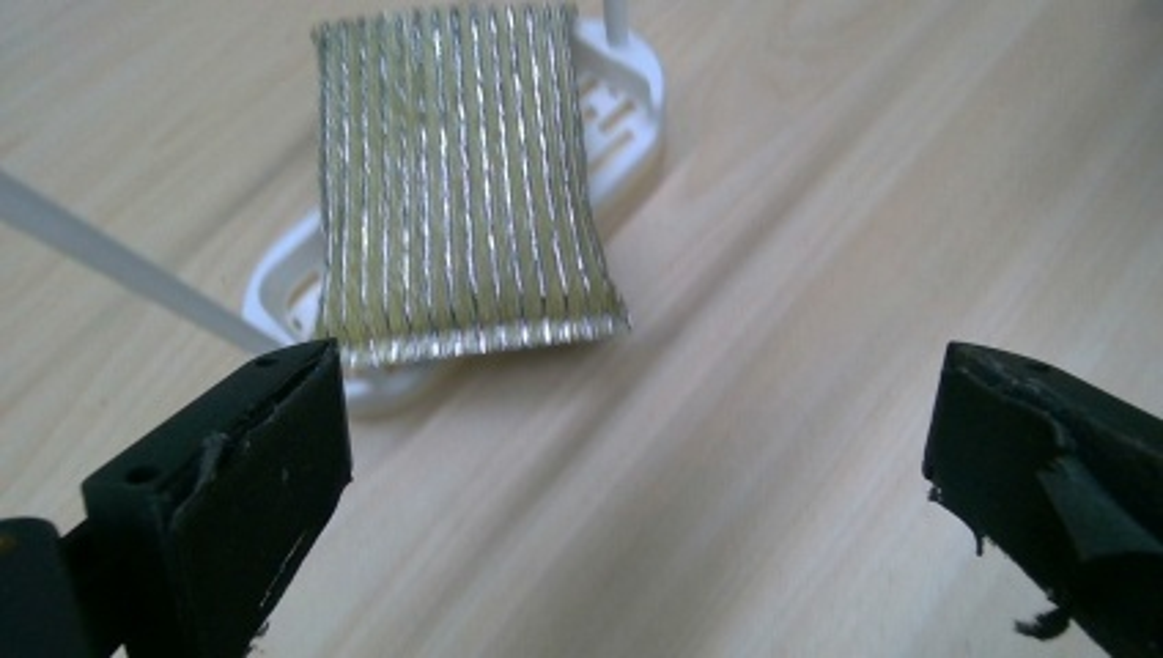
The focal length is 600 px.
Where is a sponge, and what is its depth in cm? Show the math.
Location: (459, 193)
Opposite edges: (321, 198), (585, 164)
Size in the image = sqrt((585 - 321)**2 + (198 - 164)**2) = 266 px
Real size ~ 8.4 cm
Depth = focal length * real size / size in the image = 600 * 8.4 / 266 = 18.9 cm
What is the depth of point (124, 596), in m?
0.058
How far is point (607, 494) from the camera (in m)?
0.180
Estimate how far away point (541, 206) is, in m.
0.179
